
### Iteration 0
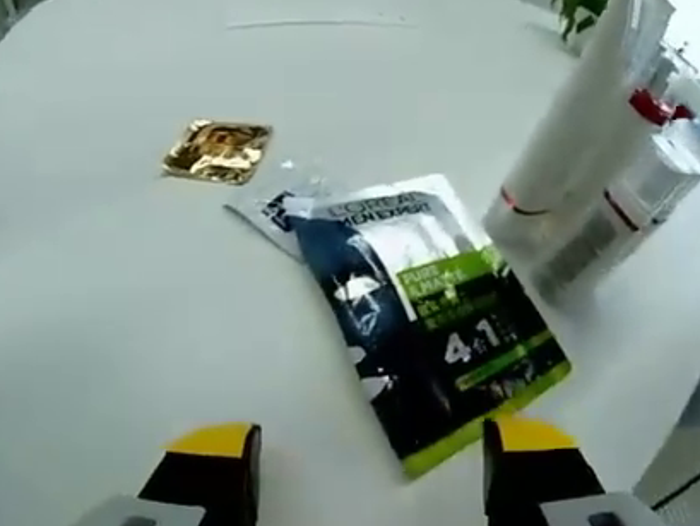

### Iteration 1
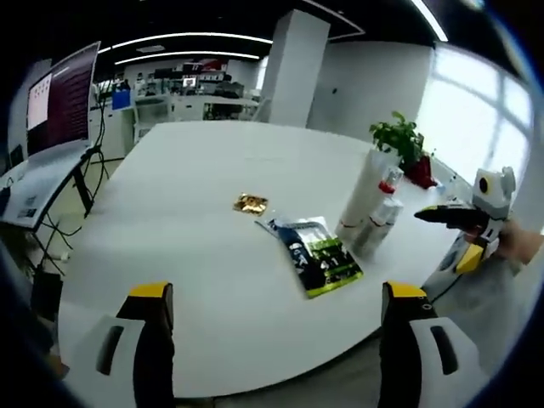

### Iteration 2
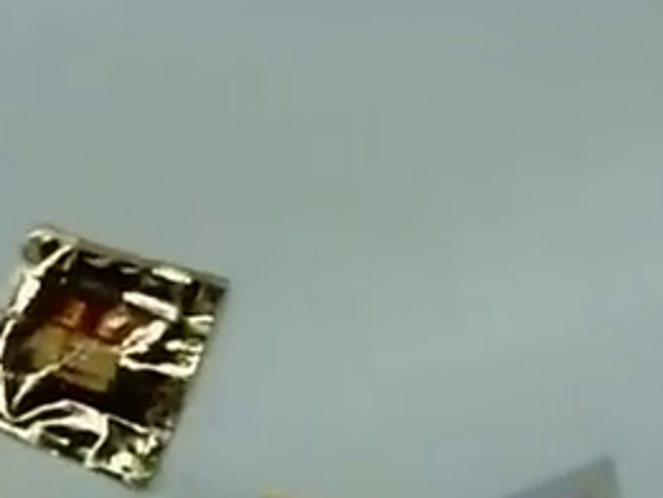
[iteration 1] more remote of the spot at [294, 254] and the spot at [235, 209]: The spot at [235, 209]
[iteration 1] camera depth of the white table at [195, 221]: 32 centimeters
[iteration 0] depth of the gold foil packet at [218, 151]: 23 centimeters
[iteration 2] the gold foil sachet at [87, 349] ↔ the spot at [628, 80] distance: 30 centimeters
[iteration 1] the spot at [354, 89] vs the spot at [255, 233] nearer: The spot at [255, 233]
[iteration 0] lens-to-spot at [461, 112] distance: 32 centimeters
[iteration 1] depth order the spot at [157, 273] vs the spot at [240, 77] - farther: The spot at [240, 77]
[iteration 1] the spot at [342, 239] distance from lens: 35 centimeters
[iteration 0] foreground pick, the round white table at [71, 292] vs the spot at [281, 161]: The round white table at [71, 292]
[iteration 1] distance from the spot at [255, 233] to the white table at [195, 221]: 12 centimeters
